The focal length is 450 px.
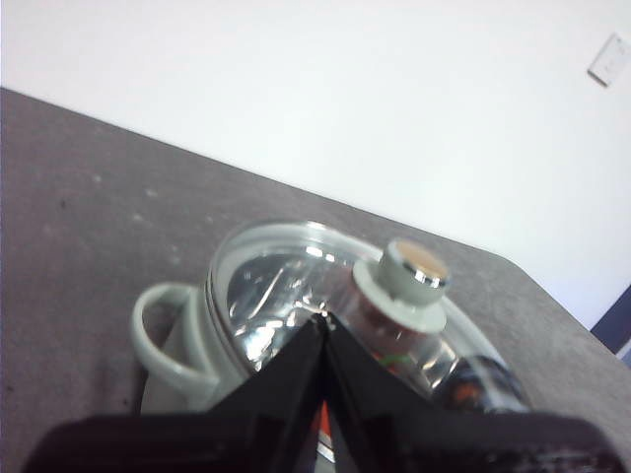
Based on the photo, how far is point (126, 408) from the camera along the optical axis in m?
0.317

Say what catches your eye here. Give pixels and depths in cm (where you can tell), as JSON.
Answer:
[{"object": "lid", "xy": [287, 287], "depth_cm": 36.7}, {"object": "knob", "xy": [413, 274], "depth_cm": 26.7}, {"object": "pumpkin", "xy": [324, 420]}]

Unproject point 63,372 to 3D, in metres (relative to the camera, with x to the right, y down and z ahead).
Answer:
(-0.182, 0.096, 0.316)

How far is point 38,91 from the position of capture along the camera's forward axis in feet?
2.175

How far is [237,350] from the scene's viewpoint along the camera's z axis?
21.5cm

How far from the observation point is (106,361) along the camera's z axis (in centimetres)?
34.1

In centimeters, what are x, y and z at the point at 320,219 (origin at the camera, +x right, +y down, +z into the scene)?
(-0.4, -3.2, 80.3)

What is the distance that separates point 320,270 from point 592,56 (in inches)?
36.23

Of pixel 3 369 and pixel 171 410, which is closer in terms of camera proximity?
pixel 171 410

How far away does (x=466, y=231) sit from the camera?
114.6 cm

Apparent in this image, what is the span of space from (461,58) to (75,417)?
2.831ft

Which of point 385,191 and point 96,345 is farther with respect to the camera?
point 385,191

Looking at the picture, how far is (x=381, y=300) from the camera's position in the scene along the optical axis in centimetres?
27.1

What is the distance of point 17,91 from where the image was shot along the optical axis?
2.131 ft

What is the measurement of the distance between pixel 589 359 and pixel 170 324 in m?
0.808

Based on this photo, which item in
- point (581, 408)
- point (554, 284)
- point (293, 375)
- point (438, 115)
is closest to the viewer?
point (293, 375)

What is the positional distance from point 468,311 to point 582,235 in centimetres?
71.8

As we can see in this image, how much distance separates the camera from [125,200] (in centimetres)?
54.4
